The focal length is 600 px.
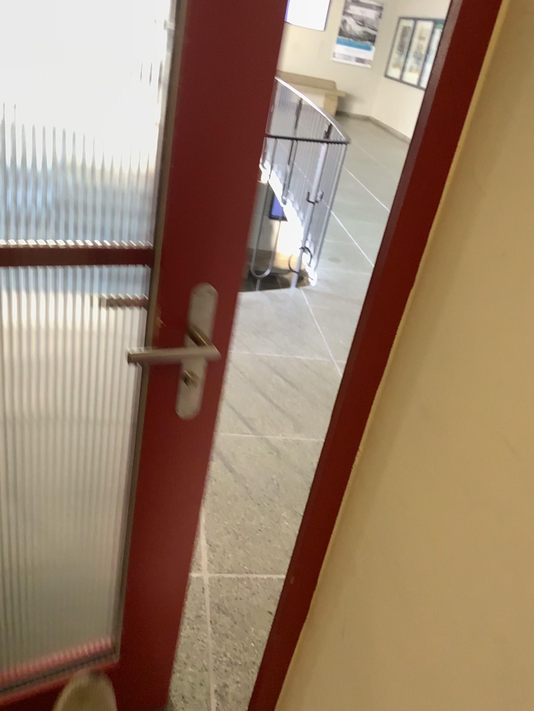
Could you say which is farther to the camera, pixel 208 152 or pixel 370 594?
pixel 208 152

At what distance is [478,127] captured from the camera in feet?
1.26

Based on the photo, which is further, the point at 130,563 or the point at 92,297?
the point at 92,297

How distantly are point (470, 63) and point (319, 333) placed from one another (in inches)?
113

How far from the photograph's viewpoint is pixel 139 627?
116 centimetres

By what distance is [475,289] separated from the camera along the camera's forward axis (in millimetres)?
365

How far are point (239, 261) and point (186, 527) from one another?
51 cm

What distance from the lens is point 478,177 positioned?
0.38 meters

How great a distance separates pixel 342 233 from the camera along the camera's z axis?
16.0 feet

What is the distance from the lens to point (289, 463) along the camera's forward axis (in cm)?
225

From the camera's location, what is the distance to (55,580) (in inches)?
63.3

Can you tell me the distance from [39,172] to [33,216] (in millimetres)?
273

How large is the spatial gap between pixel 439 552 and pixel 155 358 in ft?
1.92

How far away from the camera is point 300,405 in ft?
8.54

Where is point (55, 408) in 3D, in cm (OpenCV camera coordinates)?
(-55, 14, 153)

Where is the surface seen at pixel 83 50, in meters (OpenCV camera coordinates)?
(-0.21, -0.34, 0.67)

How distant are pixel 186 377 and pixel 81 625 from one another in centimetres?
104

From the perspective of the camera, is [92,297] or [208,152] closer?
[208,152]

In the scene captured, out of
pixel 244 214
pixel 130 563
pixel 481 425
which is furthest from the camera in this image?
pixel 130 563

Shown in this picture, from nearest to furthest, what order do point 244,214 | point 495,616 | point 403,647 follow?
point 495,616 → point 403,647 → point 244,214

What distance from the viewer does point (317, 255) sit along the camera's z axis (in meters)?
3.85

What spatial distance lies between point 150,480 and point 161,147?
54 centimetres

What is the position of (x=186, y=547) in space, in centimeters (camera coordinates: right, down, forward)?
(-15, 36, 110)
